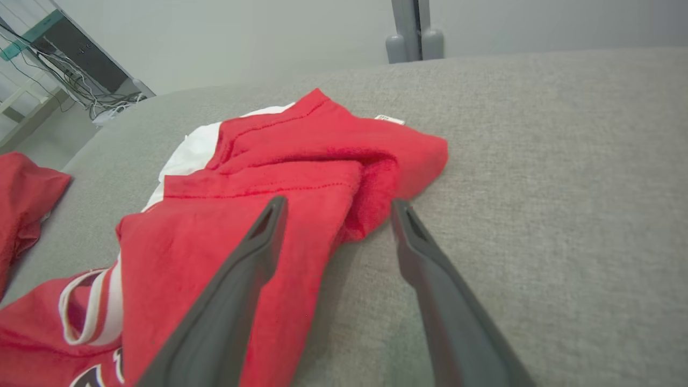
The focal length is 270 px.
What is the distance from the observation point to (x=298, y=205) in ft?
0.42

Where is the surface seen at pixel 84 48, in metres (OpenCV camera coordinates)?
(-1.720, -0.951, 1.654)

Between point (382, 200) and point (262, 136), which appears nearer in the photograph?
point (382, 200)

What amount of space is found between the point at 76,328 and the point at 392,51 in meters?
0.58

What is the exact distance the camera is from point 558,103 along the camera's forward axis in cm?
16.6

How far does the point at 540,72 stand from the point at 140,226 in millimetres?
284

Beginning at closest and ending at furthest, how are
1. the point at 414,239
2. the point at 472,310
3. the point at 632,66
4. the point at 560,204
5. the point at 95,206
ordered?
the point at 472,310 < the point at 414,239 < the point at 560,204 < the point at 632,66 < the point at 95,206

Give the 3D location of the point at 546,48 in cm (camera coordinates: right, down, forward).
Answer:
(34.6, -24.4, 43.5)

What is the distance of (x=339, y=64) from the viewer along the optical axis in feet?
1.99

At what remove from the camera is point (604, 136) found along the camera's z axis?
142mm

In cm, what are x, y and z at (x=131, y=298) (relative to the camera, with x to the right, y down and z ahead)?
(-9.9, 5.0, 12.0)

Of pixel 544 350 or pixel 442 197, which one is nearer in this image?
pixel 544 350

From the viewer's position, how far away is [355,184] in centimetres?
12.9

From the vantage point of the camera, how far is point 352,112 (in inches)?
8.80

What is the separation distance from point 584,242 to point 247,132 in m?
0.20

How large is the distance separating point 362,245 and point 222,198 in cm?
8.9

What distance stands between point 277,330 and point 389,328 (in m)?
0.05

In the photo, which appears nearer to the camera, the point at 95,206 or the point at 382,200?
the point at 382,200

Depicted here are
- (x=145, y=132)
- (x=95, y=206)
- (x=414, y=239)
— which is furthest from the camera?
(x=145, y=132)

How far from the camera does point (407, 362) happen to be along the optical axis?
0.369 ft

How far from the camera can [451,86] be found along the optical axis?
0.681ft

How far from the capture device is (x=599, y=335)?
0.10 m
